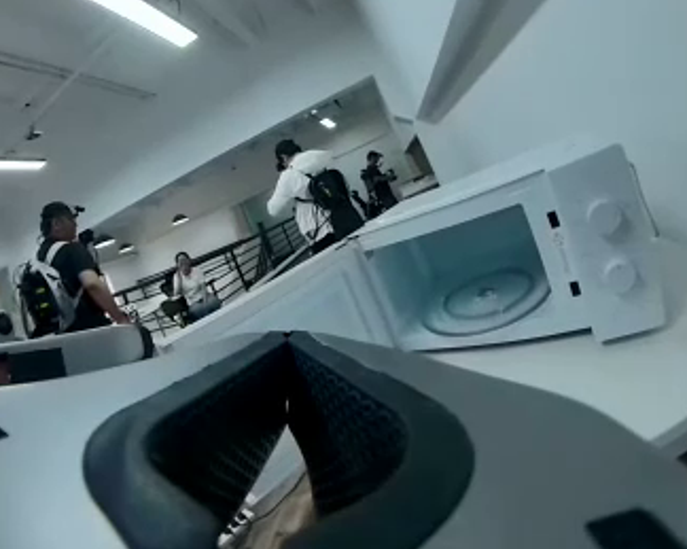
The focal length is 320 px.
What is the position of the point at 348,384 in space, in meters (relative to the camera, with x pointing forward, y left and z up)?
(0.088, -0.002, -0.029)

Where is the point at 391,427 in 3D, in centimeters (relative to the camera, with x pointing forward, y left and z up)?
(7.6, -1.1, -3.6)

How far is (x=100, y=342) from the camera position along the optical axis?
15.1 cm

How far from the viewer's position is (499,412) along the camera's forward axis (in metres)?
0.070

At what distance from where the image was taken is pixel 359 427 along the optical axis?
0.287 ft

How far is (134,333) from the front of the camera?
16.4cm

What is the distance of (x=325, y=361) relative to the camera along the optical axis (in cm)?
9.8

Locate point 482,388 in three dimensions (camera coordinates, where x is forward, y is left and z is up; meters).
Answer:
(0.078, -0.033, -0.029)

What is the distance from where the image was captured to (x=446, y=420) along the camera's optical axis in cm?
7.0

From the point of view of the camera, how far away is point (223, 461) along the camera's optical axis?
0.289 feet

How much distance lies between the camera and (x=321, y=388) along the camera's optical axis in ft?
0.329

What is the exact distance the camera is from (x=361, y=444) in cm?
8.8
